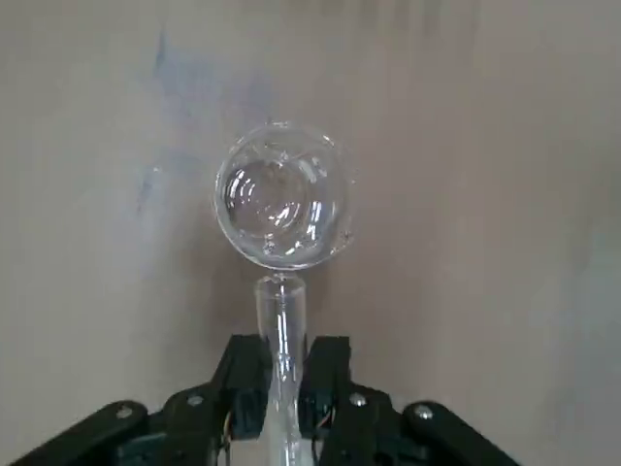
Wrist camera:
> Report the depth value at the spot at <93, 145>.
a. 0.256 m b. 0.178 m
a
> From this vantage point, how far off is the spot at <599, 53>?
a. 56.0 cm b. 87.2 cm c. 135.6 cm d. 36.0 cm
d
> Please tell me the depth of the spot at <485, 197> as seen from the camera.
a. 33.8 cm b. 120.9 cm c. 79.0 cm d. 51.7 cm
a
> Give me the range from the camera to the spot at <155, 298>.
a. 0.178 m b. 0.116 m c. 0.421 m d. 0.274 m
d
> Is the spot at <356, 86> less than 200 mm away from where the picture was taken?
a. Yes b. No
b
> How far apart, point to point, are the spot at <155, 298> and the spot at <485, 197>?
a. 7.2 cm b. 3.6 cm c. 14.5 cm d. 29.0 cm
d
